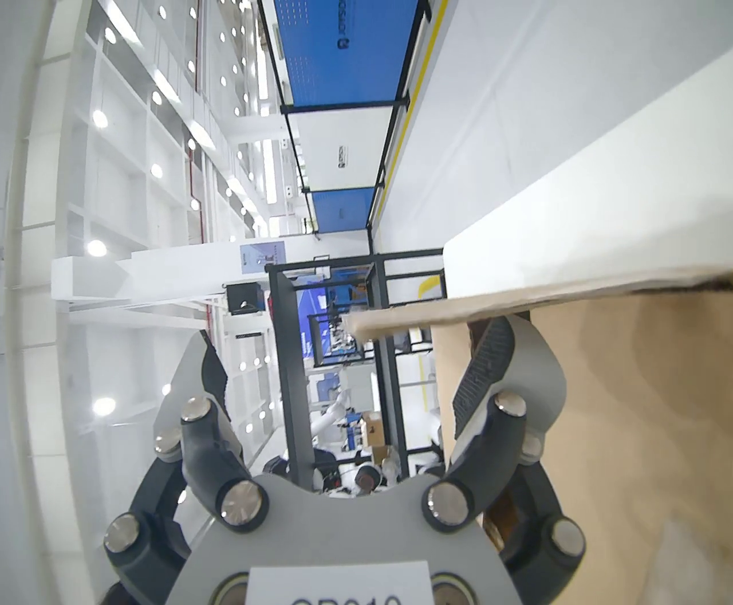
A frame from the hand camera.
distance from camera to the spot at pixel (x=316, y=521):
6.0 cm.
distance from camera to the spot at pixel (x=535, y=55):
100.7 cm.
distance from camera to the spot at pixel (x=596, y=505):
29.9 cm.
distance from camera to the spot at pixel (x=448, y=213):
205.8 cm.
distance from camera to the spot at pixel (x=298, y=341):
112.5 cm.
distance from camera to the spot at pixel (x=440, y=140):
202.0 cm.
